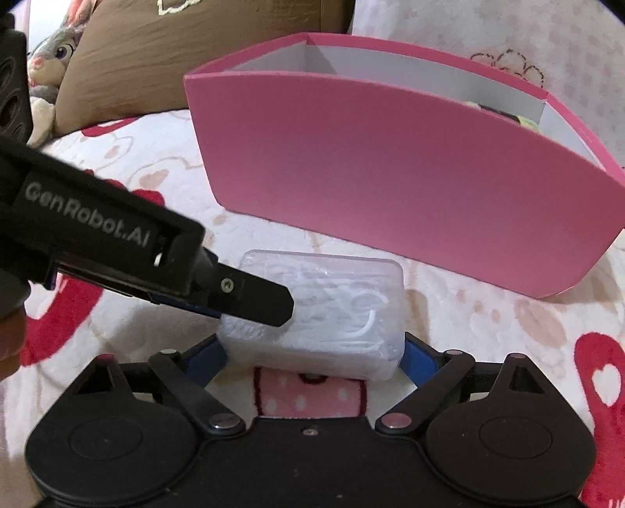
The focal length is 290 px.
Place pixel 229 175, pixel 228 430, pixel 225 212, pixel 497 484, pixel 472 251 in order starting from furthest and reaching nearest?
pixel 225 212, pixel 229 175, pixel 472 251, pixel 228 430, pixel 497 484

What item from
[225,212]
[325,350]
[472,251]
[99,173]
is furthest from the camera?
[99,173]

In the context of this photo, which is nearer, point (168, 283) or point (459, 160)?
point (168, 283)

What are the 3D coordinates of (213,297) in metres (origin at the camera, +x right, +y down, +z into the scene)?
(-0.032, 0.009, 0.093)

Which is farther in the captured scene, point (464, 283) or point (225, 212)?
point (225, 212)

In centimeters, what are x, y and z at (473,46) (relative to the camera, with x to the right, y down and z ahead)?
(17.2, -23.7, 20.1)

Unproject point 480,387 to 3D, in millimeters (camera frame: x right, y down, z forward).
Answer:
(54, 37, 76)

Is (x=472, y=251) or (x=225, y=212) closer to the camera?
(x=472, y=251)

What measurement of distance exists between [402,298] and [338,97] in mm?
98

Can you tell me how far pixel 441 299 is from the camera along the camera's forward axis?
0.17 meters

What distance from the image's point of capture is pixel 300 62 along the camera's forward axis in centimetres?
26.4

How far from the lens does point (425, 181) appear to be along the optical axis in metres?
0.14

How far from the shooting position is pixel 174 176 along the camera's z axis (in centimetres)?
25.6

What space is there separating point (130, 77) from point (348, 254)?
452 mm

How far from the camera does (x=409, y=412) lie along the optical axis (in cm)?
5.9

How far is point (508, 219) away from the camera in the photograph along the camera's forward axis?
13.2 centimetres

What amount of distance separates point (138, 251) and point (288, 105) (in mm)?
112

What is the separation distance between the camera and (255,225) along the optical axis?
0.21m

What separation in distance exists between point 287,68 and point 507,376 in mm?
307

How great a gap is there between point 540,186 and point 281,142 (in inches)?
5.64

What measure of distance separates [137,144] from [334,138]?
0.31 m

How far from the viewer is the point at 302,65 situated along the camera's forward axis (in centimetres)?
27.0

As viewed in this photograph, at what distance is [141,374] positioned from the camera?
0.256ft
